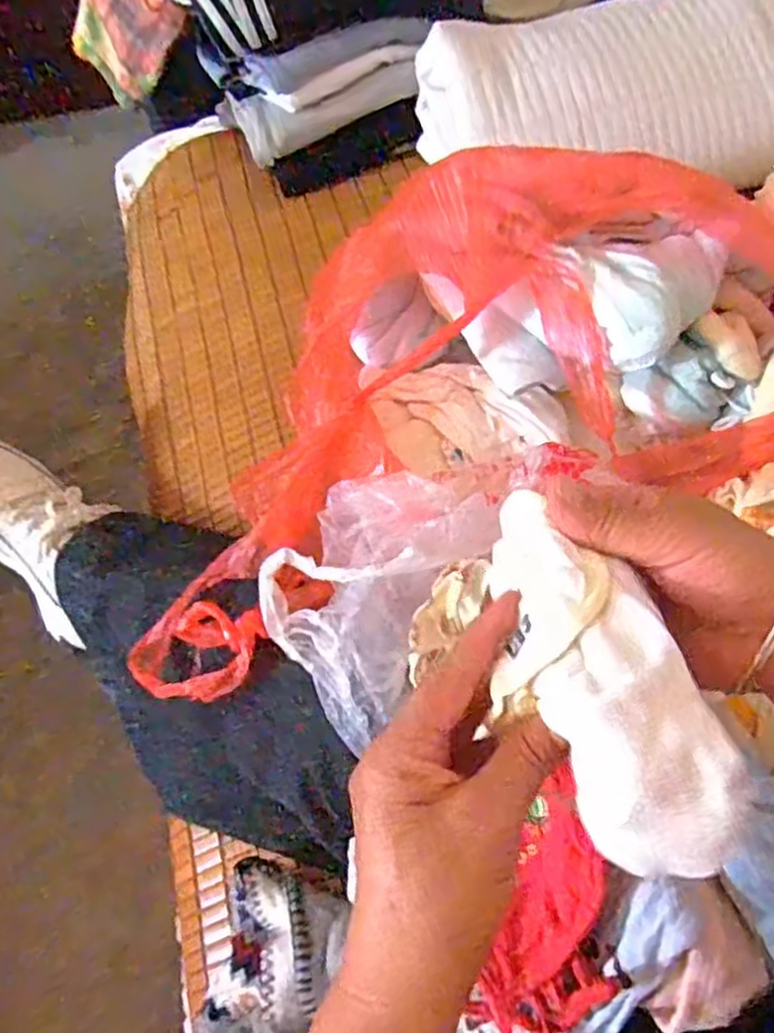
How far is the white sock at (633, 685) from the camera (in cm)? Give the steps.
Edge pixels: (500, 513), (717, 875)
Real size ≈ 16.0 cm
Apparent size = √((717 - 500)² + (875 - 513)²) = 422 px
Focal length ≈ 730 px
Distance from the camera = focal length × real size / apparent size = 730 × 16.0 / 422 = 27.7 cm
